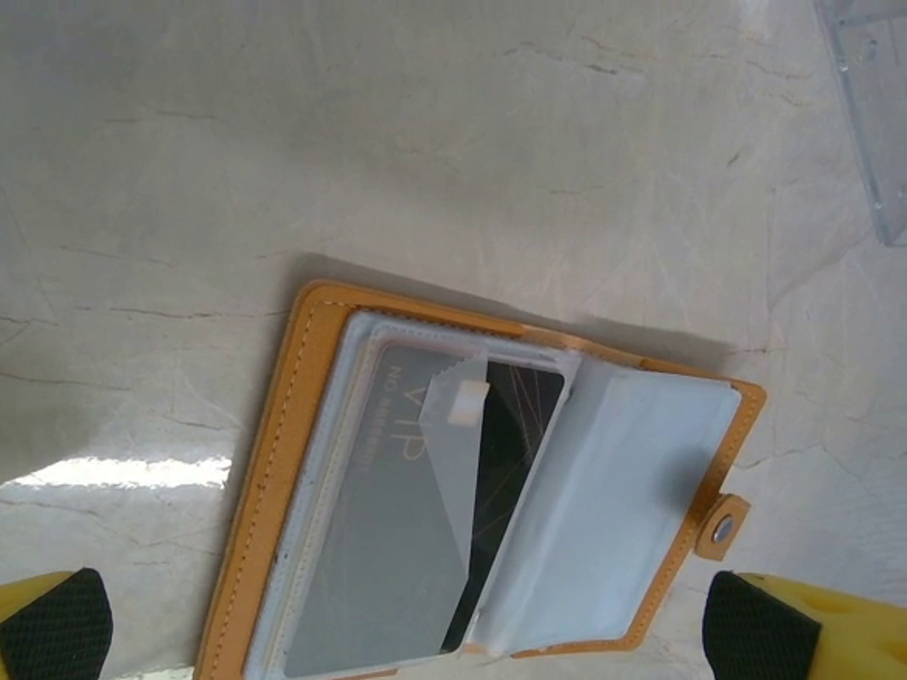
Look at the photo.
> aim check on the card holder at <286, 466>, tolerance 10 millimetres
nope
> What's the distance from the claw tips to the grey card at <379, 544>? [mm] Roughly is fine. Write numbers in words.
fifty-one millimetres
> Does the dark card at <517, 451> lie closer than 50 millimetres to the tips of the claw?
nope
> What's the approach-axis offset to the card holder at <286, 466> from the fingertips? [mm] Roughly is fine. Write numbers in words.
thirty-nine millimetres
